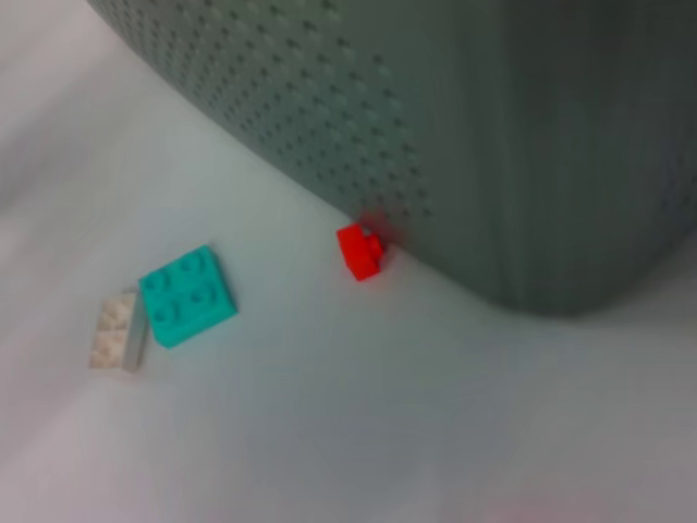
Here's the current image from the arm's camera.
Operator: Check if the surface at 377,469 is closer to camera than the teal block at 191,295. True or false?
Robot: True
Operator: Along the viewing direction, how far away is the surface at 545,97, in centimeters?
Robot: Looks like 11.5 centimeters.
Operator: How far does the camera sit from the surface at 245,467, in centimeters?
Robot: 23.3 centimeters, roughly.
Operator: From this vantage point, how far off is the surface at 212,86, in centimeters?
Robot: It's 23.2 centimeters away.
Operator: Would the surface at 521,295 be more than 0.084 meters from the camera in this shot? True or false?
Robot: True
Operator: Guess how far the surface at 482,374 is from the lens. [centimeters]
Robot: Its depth is about 22.5 centimeters.
